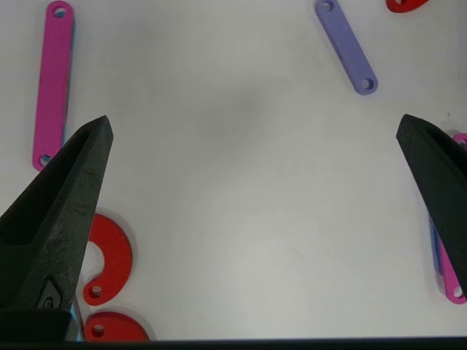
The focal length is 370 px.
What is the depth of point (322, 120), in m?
0.298
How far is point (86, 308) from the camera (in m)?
0.280
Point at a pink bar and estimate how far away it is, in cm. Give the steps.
Location: (59, 12)
Opposite edges: (38, 84), (68, 87)
Apparent span = √((68 − 38)² + (87 − 84)²) = 30 px
Physical span ≈ 2.2 cm
Depth = focal length × physical span ÷ apparent span = 370 × 2.2 ÷ 30 = 27.1 cm
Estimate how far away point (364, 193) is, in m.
0.298
